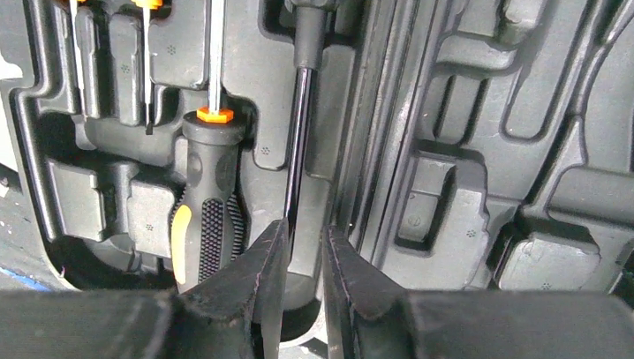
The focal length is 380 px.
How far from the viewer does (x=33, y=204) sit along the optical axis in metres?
0.172

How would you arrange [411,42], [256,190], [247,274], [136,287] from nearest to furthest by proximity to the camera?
1. [247,274]
2. [411,42]
3. [256,190]
4. [136,287]

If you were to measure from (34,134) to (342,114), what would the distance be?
0.441 ft

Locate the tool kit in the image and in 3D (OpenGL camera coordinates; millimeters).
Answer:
[464, 197], at (57, -7, -147)

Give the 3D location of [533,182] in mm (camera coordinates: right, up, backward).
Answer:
(89, -1, -157)

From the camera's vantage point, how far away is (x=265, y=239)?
4.91 inches

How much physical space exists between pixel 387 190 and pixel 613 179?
9.1 centimetres

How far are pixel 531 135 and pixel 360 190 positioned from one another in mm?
72

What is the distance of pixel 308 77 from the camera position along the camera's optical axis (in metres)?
0.139

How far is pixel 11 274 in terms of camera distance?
0.232 meters

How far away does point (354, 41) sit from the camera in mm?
140

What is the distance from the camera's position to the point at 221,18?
0.137 meters

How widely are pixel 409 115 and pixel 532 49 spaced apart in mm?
53

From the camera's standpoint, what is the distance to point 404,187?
15.0 centimetres

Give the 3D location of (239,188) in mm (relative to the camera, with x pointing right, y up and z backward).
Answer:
(-35, -4, -170)

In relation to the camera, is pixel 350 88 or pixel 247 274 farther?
pixel 350 88

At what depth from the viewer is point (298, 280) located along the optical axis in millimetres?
186

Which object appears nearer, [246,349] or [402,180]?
[246,349]
